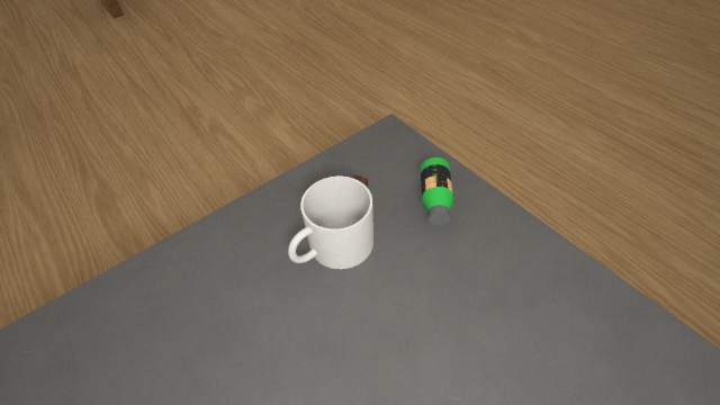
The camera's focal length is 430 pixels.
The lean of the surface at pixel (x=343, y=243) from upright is 0°.
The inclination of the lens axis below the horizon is 50°.
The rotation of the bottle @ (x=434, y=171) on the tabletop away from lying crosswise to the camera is 87°.
